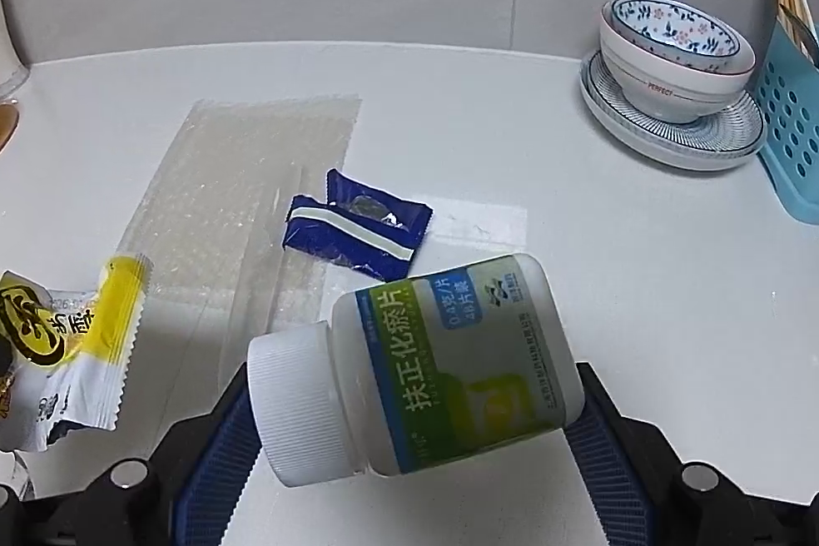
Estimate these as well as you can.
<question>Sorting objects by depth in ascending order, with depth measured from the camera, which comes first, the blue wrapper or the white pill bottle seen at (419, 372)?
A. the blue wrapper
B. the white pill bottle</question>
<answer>B.</answer>
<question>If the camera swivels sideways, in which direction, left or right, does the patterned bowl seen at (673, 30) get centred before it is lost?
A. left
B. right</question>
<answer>B.</answer>
